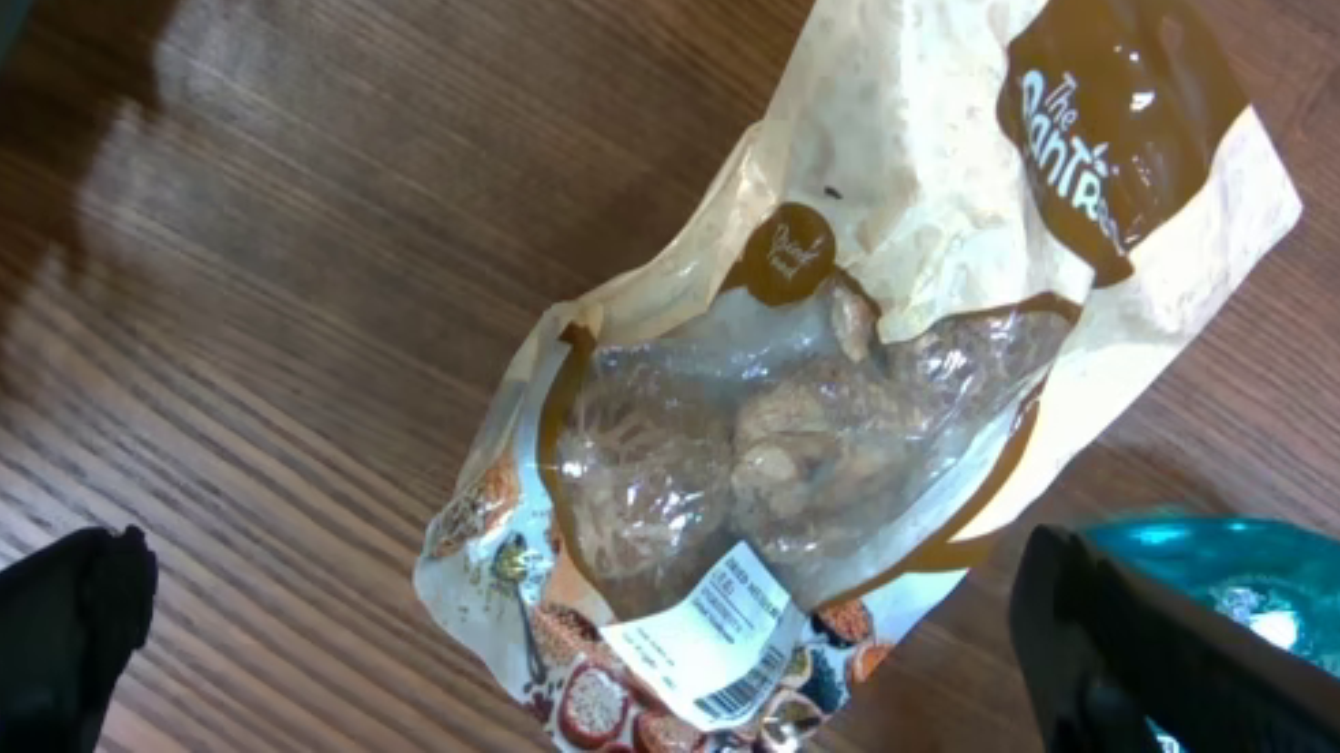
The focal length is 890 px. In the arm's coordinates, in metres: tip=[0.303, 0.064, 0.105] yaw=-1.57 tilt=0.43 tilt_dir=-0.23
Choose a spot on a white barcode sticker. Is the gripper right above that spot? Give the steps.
White barcode sticker: at (710, 647)
Spot straight below the gripper: (528, 415)
Offset right in the picture: about 0.041 m
Offset up in the picture: about -0.054 m
Picture right, in the arm's axes = (cos(yaw), sin(yaw)) = (cos(-1.57), sin(-1.57)) = (0.001, -1.000)
Picture up, in the arm's axes = (-sin(yaw), cos(yaw)) = (1.000, 0.001)
Move = offset right * picture right + offset up * picture up = 0.041 * (0.001, -1.000) + (-0.054) * (1.000, 0.001) = (-0.054, -0.041) m
New position = tip + move = (0.303, 0.064) + (-0.054, -0.041) = (0.249, 0.023) m
Length of the move = sqrt((-0.054)^2 + (-0.041)^2) = 0.068 m
Lined up (within 0.02 m)? 0.068 >= 0.02, so no
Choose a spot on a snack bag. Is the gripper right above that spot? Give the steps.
Snack bag: at (1000, 203)
Spot straight below the gripper: (528, 415)
Offset right in the picture: about 0.092 m
Offset up in the picture: about 0.044 m
Picture right, in the arm's axes = (cos(yaw), sin(yaw)) = (cos(-1.57), sin(-1.57)) = (0.001, -1.000)
Picture up, in the arm's axes = (-sin(yaw), cos(yaw)) = (1.000, 0.001)
Move = offset right * picture right + offset up * picture up = 0.092 * (0.001, -1.000) + 0.044 * (1.000, 0.001) = (0.044, -0.092) m
New position = tip + move = (0.303, 0.064) + (0.044, -0.092) = (0.347, -0.028) m
Length of the move = sqrt(0.044^2 + (-0.092)^2) = 0.102 m
Lined up (within 0.02 m)? 0.102 >= 0.02, so no
